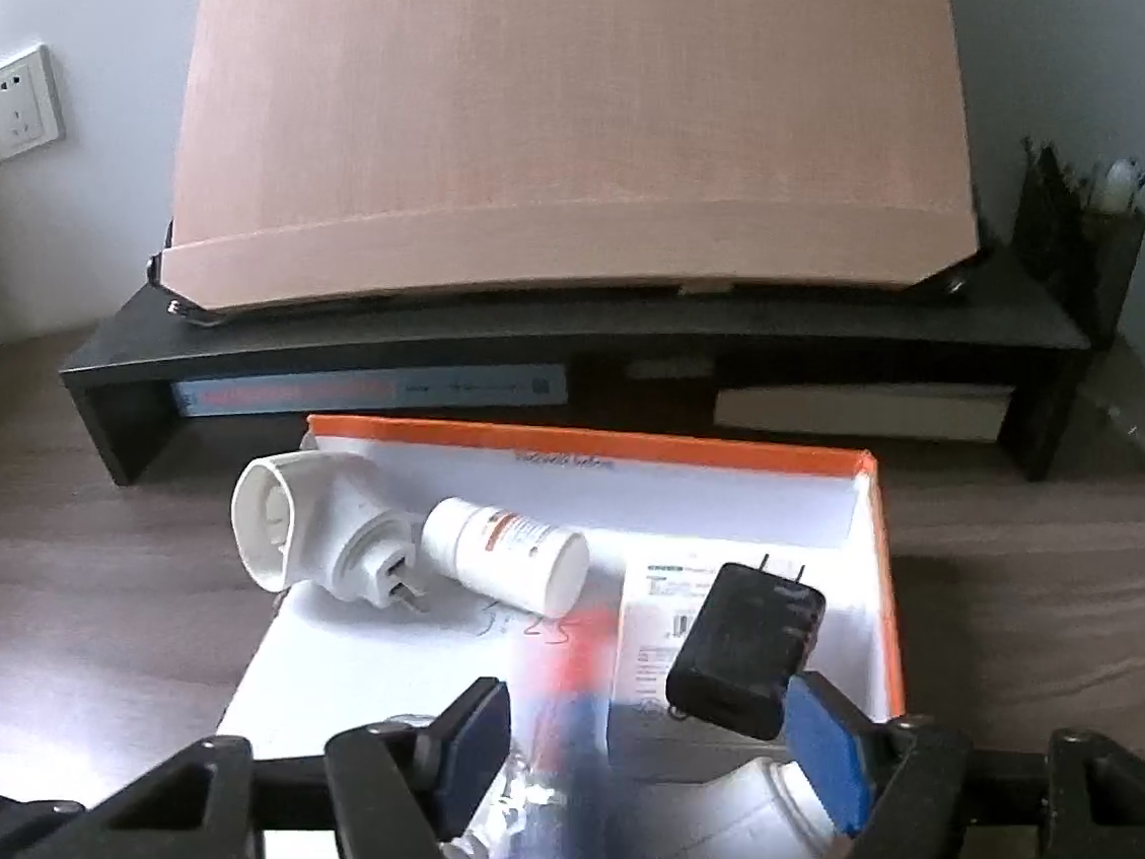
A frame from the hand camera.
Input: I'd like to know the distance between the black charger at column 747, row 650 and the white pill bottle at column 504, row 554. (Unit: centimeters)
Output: Around 9.3 centimeters, point to point.
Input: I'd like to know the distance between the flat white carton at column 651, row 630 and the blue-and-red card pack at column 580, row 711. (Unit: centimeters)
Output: Around 3.5 centimeters, point to point.
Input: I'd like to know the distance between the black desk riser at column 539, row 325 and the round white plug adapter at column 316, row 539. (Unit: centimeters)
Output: Around 11.6 centimeters, point to point.
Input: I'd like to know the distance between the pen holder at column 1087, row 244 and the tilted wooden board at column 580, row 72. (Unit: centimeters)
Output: Around 30.4 centimeters, point to point.
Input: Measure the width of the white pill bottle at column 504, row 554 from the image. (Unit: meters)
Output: 0.031 meters or so.
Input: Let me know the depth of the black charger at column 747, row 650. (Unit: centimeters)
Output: It's about 20.7 centimeters away.
